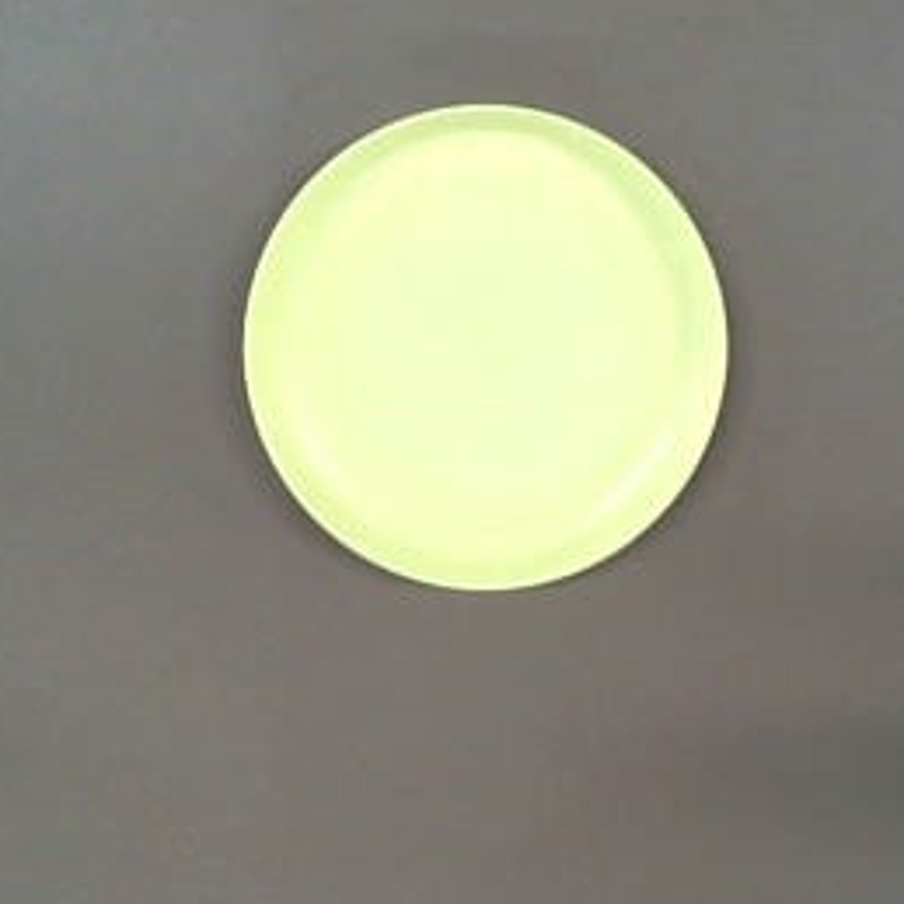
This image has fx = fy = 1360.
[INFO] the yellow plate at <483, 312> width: 18.5 cm
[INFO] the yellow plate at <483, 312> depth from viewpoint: 52.7 cm
